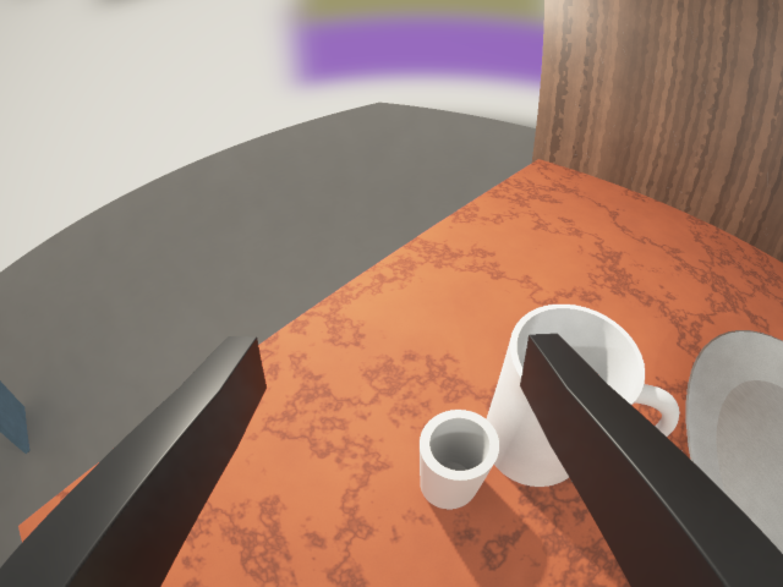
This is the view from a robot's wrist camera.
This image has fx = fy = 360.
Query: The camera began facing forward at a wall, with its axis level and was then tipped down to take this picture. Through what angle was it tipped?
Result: 40 deg
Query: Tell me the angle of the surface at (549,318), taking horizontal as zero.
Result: 90 deg
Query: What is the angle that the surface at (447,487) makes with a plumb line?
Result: 2 deg
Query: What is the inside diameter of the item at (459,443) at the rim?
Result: 2.7 cm
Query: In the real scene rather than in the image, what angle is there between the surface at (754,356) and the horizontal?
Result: 23 deg
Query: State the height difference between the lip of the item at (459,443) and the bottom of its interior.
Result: 4.9 cm
